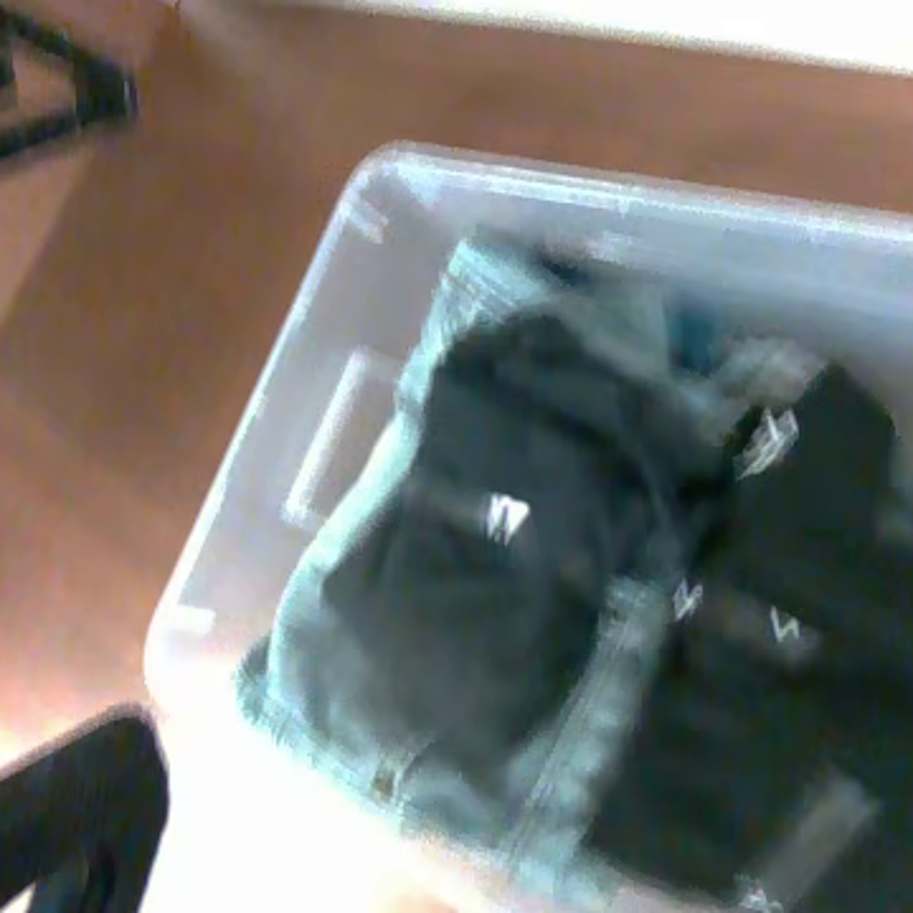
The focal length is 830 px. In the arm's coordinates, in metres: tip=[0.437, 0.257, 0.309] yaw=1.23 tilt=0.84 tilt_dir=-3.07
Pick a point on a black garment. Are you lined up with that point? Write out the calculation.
Black garment: at (564, 483)
Spot straight below the gripper: (793, 743)
Error right in the image ≈ -0.076 m
Error up in the image ≈ 0.091 m
Image right, in the arm's axes = (cos(yaw), sin(yaw)) = (cos(1.23), sin(1.23)) = (0.334, 0.942)
Image up, in the arm's axes = (-sin(yaw), cos(yaw)) = (-0.942, 0.334)
Move = error right × image right + error up × image up = -0.076 × (0.334, 0.942) + 0.091 × (-0.942, 0.334) = (-0.111, -0.041) m
New position = tip + move = (0.437, 0.257) + (-0.111, -0.041) = (0.326, 0.216) m
Distance to move = √((-0.111)² + (-0.041)²) = 0.118 m
Lined up (within 0.02 m)? 0.118 ≥ 0.02, so no
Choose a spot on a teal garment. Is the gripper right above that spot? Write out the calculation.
Teal garment: at (513, 820)
Spot straight below the gripper: (793, 743)
Error right in the image ≈ -0.103 m
Error up in the image ≈ -0.028 m
Image right, in the arm's axes = (cos(yaw), sin(yaw)) = (cos(1.23), sin(1.23)) = (0.334, 0.942)
Image up, in the arm's axes = (-sin(yaw), cos(yaw)) = (-0.942, 0.334)
Move = error right × image right + error up × image up = -0.103 × (0.334, 0.942) + (-0.028) × (-0.942, 0.334) = (-0.008, -0.106) m
New position = tip + move = (0.437, 0.257) + (-0.008, -0.106) = (0.429, 0.151) m
Distance to move = √((-0.008)² + (-0.106)²) = 0.106 m
Lined up (within 0.02 m)? 0.106 ≥ 0.02, so no
